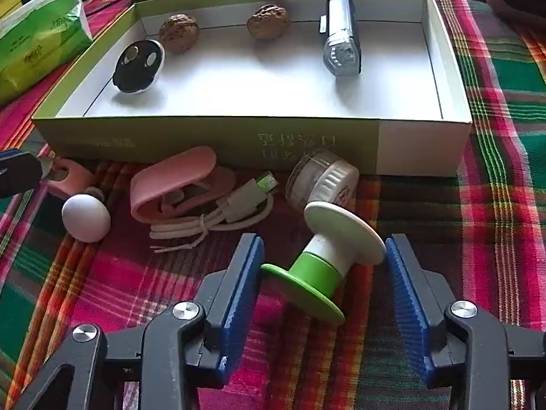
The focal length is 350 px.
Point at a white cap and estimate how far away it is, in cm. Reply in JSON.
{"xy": [323, 178], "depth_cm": 12.8}
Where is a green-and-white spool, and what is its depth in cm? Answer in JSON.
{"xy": [329, 257], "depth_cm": 11.0}
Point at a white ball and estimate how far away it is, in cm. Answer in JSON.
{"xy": [86, 219], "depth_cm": 13.4}
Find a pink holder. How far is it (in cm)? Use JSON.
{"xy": [175, 181], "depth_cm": 13.8}
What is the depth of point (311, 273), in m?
0.11
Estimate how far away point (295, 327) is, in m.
0.12
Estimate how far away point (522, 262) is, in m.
0.12
